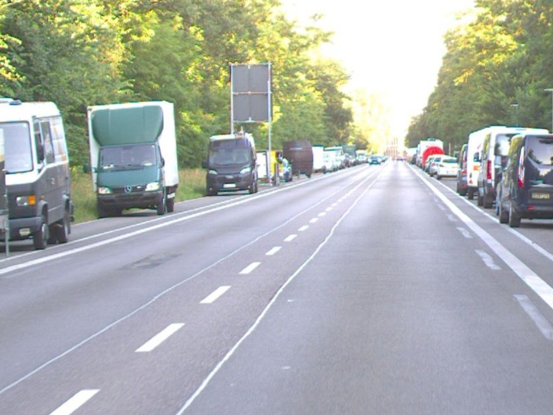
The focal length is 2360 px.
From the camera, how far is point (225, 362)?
57.8 feet

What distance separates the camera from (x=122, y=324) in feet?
72.2

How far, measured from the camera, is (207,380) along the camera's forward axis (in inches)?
640

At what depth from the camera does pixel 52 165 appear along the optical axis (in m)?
42.3

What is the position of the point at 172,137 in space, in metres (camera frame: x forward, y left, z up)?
(68.19, 2.99, 2.00)

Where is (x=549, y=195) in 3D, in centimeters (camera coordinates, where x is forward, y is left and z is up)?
(4917, -572, 24)

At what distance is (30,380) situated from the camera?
16.6m

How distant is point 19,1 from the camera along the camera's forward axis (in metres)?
71.9

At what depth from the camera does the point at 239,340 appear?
64.9ft

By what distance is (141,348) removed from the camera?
19145mm

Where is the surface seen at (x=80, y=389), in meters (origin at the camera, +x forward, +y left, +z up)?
(15.77, 1.30, -1.20)

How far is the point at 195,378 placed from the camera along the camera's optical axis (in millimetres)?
16249
